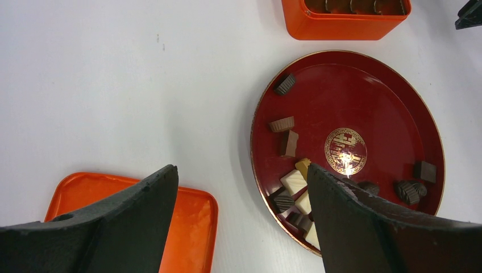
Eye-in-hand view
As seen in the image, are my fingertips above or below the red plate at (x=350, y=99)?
below
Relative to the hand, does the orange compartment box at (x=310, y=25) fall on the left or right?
right
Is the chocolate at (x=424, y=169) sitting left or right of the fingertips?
right
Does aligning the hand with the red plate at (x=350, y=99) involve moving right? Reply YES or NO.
YES
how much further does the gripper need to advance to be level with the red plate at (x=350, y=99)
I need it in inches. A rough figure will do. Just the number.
8
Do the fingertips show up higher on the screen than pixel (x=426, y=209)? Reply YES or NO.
YES
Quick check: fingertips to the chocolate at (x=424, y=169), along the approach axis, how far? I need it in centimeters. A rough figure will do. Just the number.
11
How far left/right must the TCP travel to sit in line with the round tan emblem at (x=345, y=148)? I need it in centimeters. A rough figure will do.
15 right
